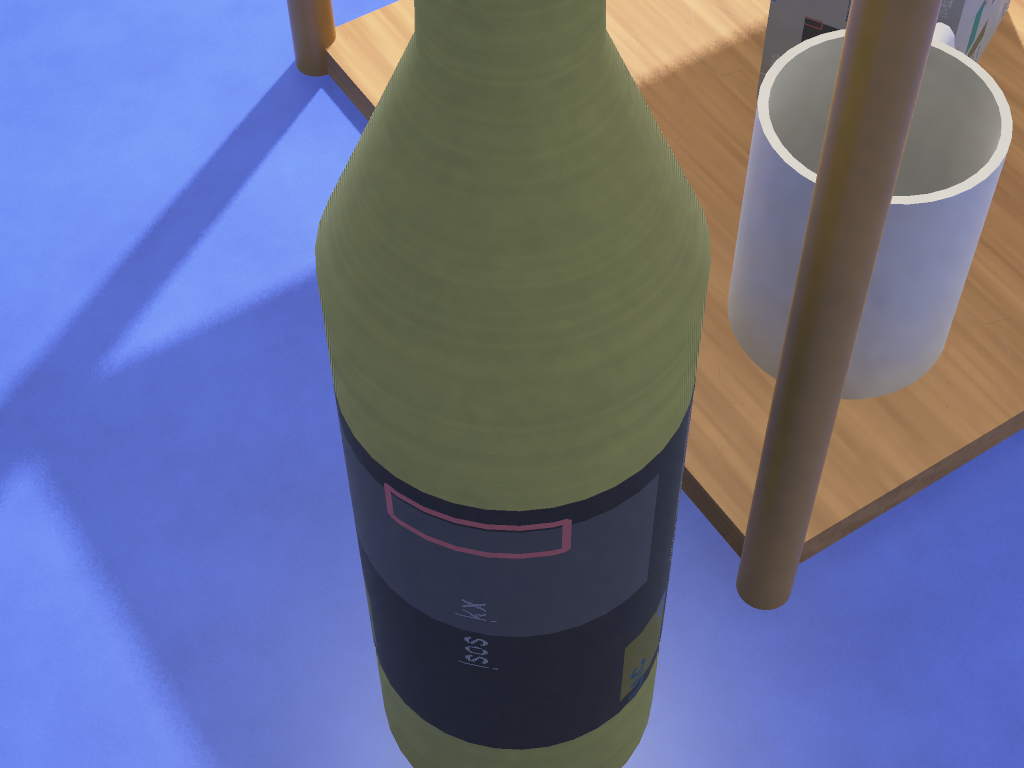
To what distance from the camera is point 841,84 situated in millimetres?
323

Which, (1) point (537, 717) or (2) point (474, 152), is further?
(1) point (537, 717)

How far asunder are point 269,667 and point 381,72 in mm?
234

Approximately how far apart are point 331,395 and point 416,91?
261 mm

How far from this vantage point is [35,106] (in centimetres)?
60.8

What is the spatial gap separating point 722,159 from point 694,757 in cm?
21.7

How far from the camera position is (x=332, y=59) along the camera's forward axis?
1.986ft

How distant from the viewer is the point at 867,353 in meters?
0.491

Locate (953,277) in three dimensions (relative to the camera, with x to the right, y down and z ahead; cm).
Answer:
(12.7, -3.1, 47.6)

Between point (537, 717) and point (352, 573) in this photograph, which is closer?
point (537, 717)

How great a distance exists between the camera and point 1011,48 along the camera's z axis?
1.983 feet

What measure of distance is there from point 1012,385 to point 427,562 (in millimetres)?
241

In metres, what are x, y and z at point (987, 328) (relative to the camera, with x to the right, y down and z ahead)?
(0.151, -0.018, 0.525)

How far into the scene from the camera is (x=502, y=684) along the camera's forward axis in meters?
0.383

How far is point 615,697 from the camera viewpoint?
1.336 feet

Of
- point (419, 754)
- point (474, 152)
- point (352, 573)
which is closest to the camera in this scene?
point (474, 152)

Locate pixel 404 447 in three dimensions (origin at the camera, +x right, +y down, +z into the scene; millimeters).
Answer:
(-21, 12, 317)

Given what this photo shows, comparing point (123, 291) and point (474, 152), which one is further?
point (123, 291)

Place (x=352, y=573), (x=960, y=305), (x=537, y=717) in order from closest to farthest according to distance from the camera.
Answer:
(x=537, y=717)
(x=352, y=573)
(x=960, y=305)

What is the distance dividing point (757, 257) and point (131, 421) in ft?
0.662

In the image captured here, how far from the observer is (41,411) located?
524 millimetres

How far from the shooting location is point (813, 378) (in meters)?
0.390

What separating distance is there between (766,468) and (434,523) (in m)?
0.126
